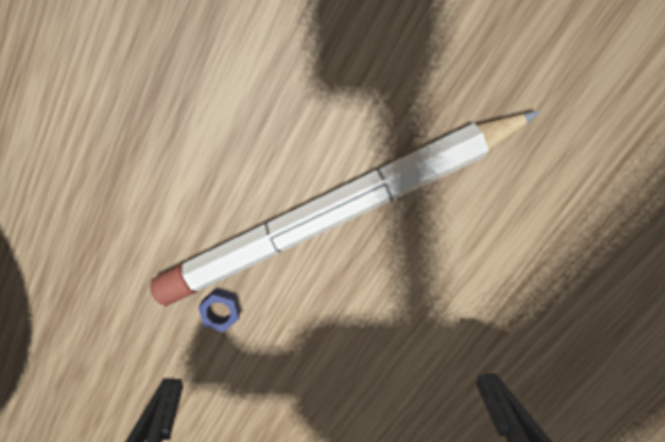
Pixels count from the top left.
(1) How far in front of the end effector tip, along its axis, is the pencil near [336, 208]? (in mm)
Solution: 35mm
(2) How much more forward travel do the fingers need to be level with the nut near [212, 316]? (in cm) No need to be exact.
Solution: 4cm
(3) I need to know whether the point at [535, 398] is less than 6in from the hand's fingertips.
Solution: yes
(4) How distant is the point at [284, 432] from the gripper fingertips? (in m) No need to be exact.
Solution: 0.06m
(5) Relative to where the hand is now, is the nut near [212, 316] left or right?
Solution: left
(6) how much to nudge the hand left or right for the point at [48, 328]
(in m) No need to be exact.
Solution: left by 0.10m
